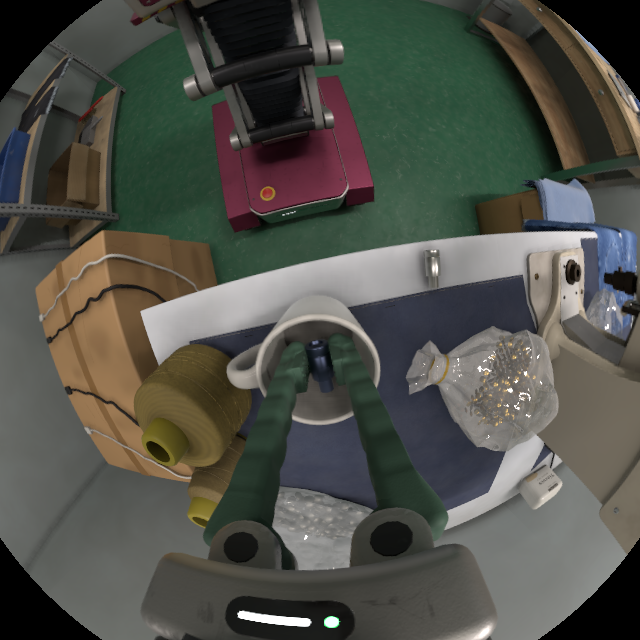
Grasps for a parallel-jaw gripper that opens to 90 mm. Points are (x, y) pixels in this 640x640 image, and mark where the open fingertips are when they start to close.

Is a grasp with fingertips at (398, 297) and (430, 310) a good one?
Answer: No

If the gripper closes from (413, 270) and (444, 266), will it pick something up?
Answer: Yes

